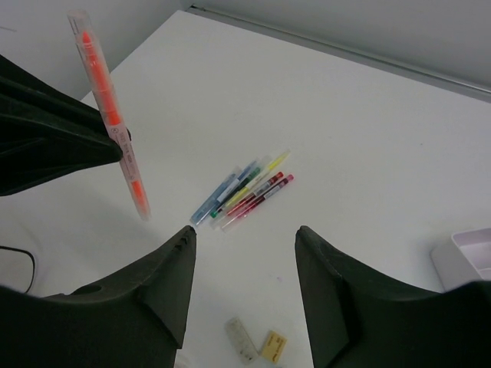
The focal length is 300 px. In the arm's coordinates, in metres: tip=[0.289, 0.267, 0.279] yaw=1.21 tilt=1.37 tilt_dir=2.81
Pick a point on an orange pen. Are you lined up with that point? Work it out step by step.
Orange pen: pixel (87, 42)
Spot straight below the gripper: (284, 312)
Offset right in the image ≈ -0.052 m
Offset up in the image ≈ 0.059 m
Image right, in the arm's axes = (cos(yaw), sin(yaw)) = (cos(1.21), sin(1.21)) = (0.353, 0.936)
Image up, in the arm's axes = (-sin(yaw), cos(yaw)) = (-0.936, 0.353)
Move = offset right * image right + offset up * image up = -0.052 * (0.353, 0.936) + 0.059 * (-0.936, 0.353) = (-0.074, -0.028) m
Target = tip + move = (0.289, 0.267) + (-0.074, -0.028) = (0.215, 0.239) m
Length of the move = sqrt((-0.074)^2 + (-0.028)^2) = 0.079 m
Lined up (within 0.02 m)? 0.079 >= 0.02, so no
